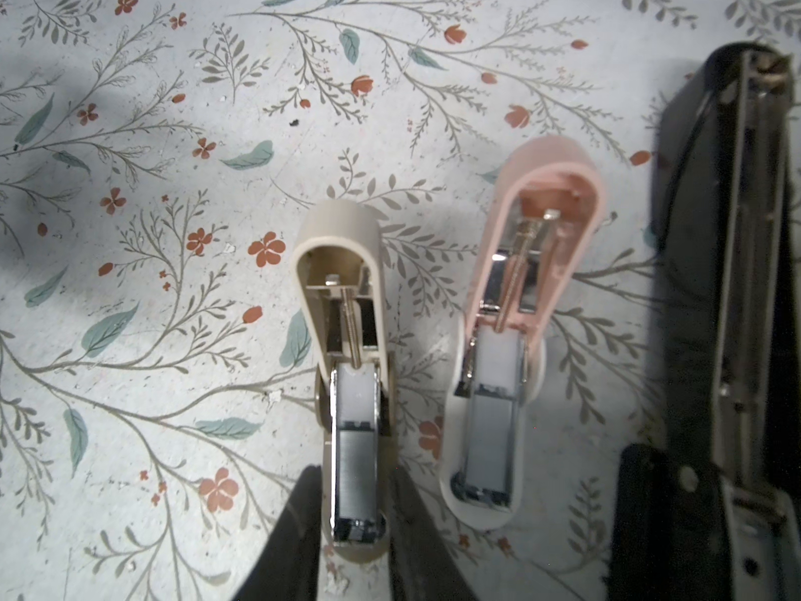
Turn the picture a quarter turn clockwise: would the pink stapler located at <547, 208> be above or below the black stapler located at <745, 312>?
above
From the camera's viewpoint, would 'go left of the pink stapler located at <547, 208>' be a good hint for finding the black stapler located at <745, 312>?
no
